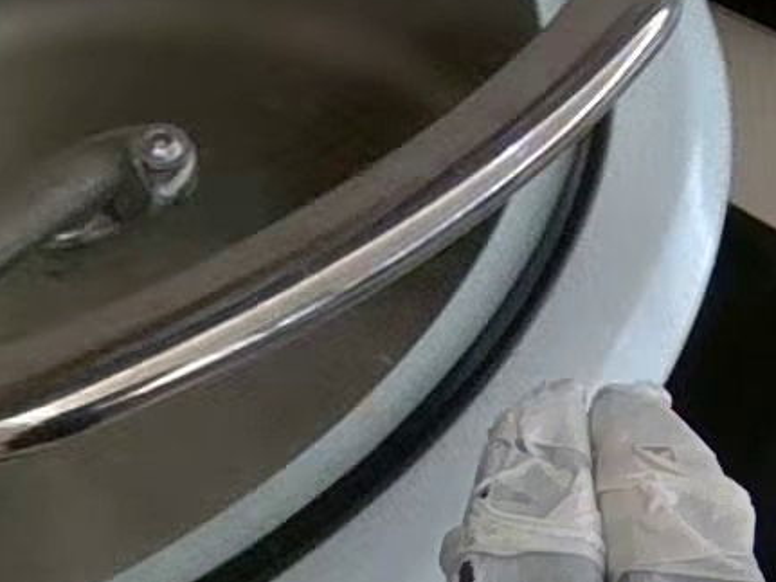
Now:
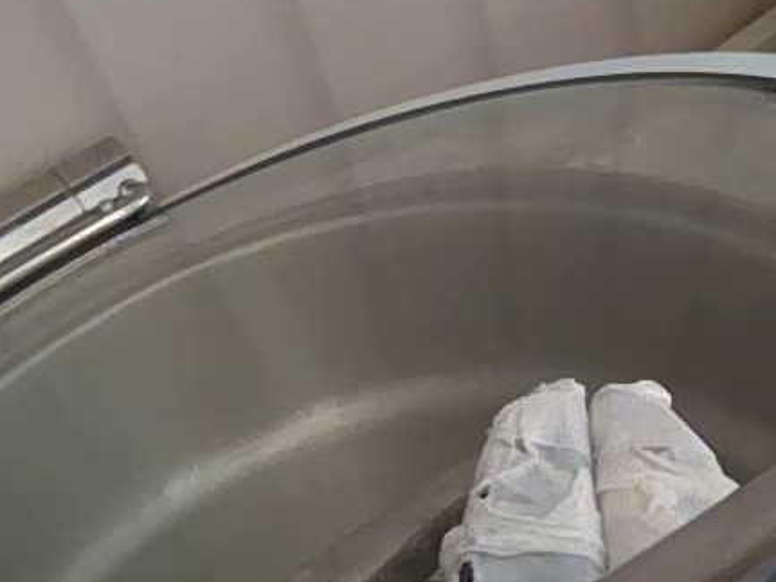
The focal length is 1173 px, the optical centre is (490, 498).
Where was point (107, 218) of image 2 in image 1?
out of view
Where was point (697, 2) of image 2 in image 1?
out of view
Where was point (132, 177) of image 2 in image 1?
out of view
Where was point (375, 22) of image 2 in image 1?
out of view
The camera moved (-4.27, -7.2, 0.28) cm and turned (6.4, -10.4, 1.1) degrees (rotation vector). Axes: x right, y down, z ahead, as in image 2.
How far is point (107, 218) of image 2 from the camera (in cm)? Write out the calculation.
Match in image 1: out of view, so can't triangulate
Estimated depth: about 37.9 cm
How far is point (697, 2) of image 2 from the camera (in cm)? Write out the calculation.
Match in image 1: out of view, so can't triangulate
Estimated depth: about 54.8 cm
